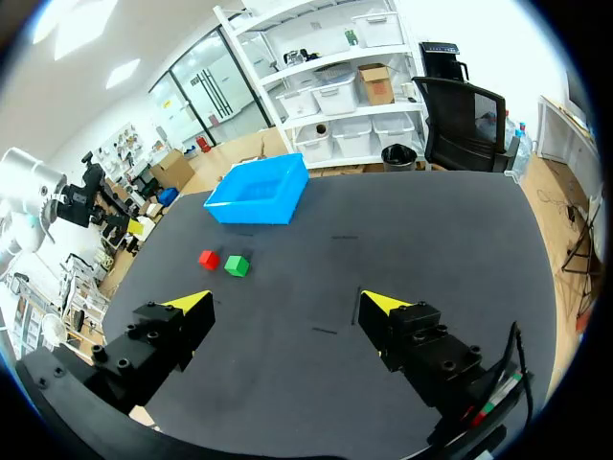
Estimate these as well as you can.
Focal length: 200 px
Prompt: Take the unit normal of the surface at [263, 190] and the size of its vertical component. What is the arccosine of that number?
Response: roughly 4 degrees

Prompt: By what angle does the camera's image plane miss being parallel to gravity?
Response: roughly 45 degrees

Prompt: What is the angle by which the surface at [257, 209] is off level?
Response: roughly 88 degrees

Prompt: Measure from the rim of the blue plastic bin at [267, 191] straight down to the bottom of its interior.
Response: roughly 7.0 cm

